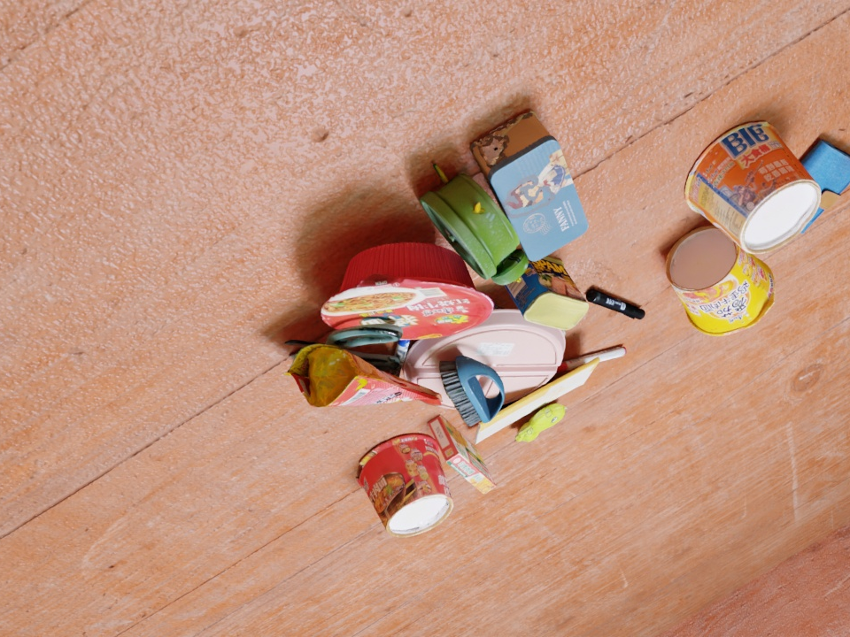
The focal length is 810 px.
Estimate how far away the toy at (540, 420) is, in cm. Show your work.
Edge pixels: (515, 440), (563, 405)
True size across the line of sight ≈ 9.8 cm
Size in the image = √((563 - 515)² + (440 - 405)²) = 59 px
Depth = focal length · true size / size in the image = 810 · 9.8 / 59 = 134.5 cm
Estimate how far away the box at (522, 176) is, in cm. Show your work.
Edge pixels: (500, 123), (565, 245)
True size across the line of sight ≈ 15.9 cm
Size in the image = √((565 - 500)² + (245 - 123)²) = 138 px
Depth = focal length · true size / size in the image = 810 · 15.9 / 138 = 93.3 cm
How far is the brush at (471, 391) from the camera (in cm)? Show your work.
Edge pixels: (456, 356), (492, 417)
True size across the line of sight ≈ 9.6 cm
Size in the image = √((492 - 456)² + (417 - 356)²) = 71 px
Depth = focal length · true size / size in the image = 810 · 9.6 / 71 = 109.5 cm
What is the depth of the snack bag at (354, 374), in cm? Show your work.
Edge pixels: (303, 395), (437, 393)
True size across the line of sight ≈ 16.7 cm
Size in the image = √((437 - 303)² + (395 - 393)²) = 134 px
Depth = focal length · true size / size in the image = 810 · 16.7 / 134 = 100.9 cm
